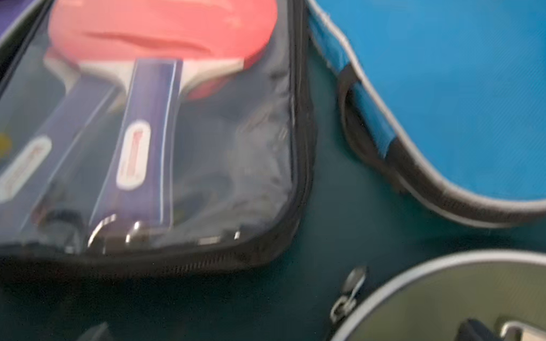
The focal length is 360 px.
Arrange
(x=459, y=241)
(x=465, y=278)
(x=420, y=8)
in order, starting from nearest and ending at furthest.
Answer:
(x=465, y=278), (x=459, y=241), (x=420, y=8)

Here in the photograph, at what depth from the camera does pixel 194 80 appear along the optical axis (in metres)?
0.20

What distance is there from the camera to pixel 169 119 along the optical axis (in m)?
0.18

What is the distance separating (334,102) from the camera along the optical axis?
22.4 centimetres

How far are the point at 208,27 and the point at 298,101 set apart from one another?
7.8 centimetres

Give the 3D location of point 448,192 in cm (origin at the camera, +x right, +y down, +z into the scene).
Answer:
(7.9, 0.9, 16.5)

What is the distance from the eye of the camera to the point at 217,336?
155 millimetres

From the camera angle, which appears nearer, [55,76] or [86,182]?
[86,182]

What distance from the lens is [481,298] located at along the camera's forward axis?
14.8 cm

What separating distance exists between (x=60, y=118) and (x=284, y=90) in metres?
0.12

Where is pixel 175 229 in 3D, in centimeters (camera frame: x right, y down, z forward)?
(-4.2, 2.3, 15.4)

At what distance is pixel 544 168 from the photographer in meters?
0.17

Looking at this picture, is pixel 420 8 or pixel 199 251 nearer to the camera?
pixel 199 251

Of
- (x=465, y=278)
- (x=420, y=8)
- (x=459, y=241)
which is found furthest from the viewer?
(x=420, y=8)

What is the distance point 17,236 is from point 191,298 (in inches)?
3.01

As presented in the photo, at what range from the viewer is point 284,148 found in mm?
182

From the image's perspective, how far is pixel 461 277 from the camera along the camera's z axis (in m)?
0.15

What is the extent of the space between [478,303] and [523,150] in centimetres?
7.5

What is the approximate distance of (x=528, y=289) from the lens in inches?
5.92

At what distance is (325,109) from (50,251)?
0.518ft

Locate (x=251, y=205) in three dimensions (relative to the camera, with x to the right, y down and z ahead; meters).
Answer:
(-0.010, 0.014, 0.161)

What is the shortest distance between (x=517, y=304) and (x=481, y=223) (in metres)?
0.03

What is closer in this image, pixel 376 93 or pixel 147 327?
pixel 147 327
